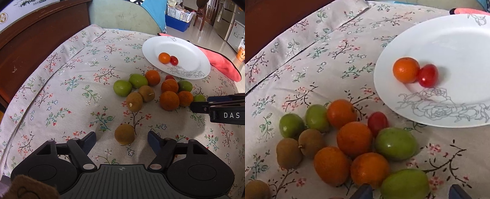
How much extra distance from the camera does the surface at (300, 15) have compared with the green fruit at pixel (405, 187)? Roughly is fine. 31 cm
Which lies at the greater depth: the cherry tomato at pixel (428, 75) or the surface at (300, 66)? The surface at (300, 66)
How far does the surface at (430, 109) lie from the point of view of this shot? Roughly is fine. 21 cm
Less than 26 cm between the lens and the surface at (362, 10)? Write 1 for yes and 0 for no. 0
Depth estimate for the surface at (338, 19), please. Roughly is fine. 47 cm
